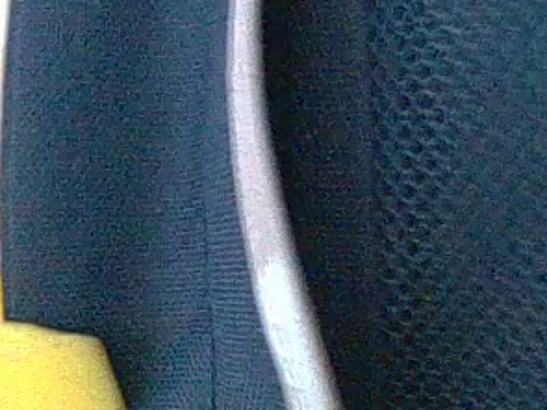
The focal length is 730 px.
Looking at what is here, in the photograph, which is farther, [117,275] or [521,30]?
[117,275]

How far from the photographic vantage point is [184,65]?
120 millimetres

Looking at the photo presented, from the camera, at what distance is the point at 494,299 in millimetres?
79

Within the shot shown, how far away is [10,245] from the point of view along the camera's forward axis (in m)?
0.12

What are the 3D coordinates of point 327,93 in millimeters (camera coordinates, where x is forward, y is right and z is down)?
(94, 7, -14)

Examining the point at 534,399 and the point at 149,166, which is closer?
the point at 534,399

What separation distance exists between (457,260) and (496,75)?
21mm

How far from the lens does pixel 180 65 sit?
4.72 inches

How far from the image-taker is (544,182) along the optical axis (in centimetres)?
7.6

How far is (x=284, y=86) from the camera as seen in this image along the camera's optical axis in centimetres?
9.8

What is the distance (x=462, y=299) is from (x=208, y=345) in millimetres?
43

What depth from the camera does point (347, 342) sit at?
89 mm

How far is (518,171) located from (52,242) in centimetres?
7.4

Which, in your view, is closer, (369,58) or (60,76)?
(369,58)

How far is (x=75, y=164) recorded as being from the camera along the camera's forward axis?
120 mm

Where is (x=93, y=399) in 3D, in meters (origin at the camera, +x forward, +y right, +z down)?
(0.105, -0.025, 0.028)

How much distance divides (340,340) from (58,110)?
0.06 m

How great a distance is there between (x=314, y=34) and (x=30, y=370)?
5.8 centimetres

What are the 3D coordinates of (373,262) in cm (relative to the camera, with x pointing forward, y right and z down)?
(8.9, 1.2, 0.7)

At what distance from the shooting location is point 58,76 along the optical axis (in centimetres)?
12.3

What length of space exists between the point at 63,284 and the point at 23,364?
2.0 centimetres
